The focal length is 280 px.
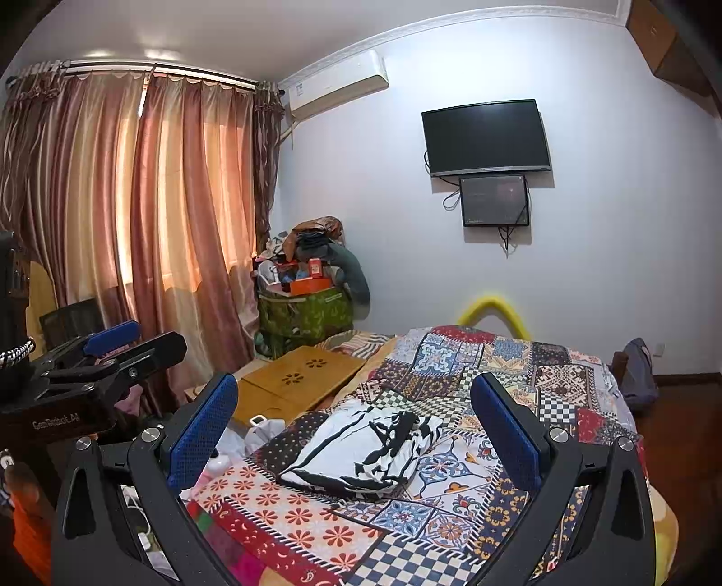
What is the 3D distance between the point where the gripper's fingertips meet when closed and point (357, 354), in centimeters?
105.7

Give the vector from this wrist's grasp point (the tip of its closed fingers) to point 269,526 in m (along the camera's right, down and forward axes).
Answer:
(-0.117, 0.280, 0.151)

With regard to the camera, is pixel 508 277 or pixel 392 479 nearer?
pixel 392 479

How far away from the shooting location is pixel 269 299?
1.95m

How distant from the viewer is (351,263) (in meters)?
1.90

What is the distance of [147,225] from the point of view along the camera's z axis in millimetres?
1350

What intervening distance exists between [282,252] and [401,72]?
5.402 feet

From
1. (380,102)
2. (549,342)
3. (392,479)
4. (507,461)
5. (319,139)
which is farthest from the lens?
(319,139)

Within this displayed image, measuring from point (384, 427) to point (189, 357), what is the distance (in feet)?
4.90

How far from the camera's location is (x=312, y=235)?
1887mm

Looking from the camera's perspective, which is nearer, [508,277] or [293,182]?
[508,277]

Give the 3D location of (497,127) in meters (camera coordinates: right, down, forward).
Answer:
(0.822, -0.986, 1.213)

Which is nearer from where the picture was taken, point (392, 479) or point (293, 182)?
point (392, 479)

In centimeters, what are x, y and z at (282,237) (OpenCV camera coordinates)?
(-59.1, -52.0, 224.6)

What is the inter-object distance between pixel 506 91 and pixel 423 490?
1931mm

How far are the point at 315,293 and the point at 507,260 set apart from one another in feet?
3.98

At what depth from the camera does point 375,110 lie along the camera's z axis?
1.65m

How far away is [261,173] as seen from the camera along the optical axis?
2.04m

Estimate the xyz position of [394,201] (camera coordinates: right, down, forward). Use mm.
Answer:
(274, -657, 1768)

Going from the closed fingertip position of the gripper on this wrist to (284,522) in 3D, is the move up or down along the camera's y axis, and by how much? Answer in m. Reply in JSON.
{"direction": "down", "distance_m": 0.277}

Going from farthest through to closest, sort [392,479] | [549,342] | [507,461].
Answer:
[549,342], [392,479], [507,461]

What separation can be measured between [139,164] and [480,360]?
2.14 meters

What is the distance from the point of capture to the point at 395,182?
1.73 m

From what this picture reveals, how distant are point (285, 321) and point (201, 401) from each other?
1.86 meters

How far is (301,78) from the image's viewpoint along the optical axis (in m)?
1.83

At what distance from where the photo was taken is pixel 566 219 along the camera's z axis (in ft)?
3.89

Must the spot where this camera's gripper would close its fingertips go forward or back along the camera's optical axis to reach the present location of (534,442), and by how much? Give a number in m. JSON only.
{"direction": "back", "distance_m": 0.066}
